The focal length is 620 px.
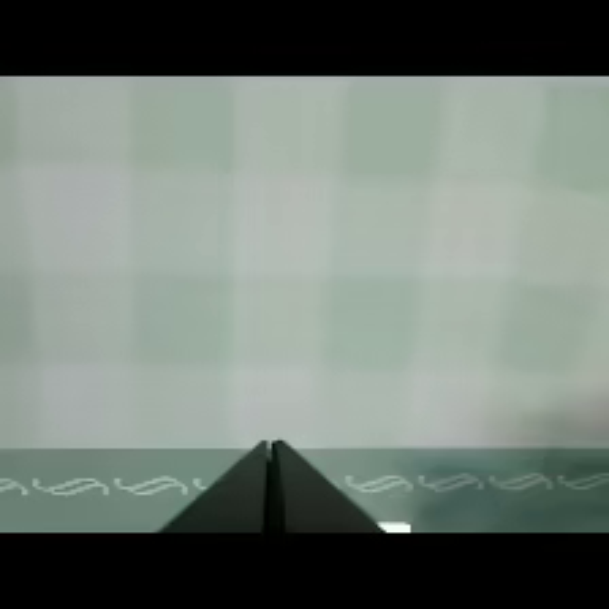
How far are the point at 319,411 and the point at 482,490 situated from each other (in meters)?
0.103

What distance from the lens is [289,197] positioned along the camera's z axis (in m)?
0.271

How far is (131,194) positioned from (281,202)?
6.4 cm

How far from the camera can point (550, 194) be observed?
28.3 cm

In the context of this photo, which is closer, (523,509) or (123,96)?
(123,96)

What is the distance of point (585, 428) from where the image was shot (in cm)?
32.7

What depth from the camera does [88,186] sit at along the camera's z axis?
0.260 m

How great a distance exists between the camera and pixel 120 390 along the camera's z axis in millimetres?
291

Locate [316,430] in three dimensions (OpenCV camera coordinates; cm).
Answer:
(2.6, 4.6, 31.0)

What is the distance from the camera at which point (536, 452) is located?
0.328 m

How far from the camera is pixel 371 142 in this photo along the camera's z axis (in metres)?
0.266

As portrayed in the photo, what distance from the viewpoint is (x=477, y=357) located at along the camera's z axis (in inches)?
12.08

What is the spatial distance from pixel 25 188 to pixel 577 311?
0.259 metres

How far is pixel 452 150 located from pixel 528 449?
0.161 meters

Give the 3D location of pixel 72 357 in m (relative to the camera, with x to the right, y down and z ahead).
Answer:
(-0.087, 0.009, 0.283)

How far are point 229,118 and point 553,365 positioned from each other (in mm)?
198

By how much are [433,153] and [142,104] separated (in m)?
0.125

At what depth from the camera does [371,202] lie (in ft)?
0.904

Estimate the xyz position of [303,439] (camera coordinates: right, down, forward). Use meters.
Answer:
(0.019, 0.050, 0.310)
